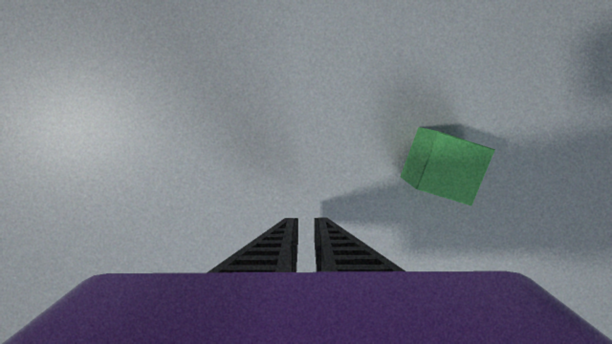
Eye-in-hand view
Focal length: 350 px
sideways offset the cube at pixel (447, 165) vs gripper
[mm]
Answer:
Around 62 millimetres to the right.
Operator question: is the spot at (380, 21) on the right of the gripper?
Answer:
Yes
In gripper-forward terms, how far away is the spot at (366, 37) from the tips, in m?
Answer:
About 0.023 metres along the axis.
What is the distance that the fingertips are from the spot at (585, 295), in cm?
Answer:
Roughly 16.7 centimetres.
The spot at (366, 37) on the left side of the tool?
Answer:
No
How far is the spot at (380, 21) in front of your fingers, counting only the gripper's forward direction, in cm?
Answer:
2.3 centimetres ahead.
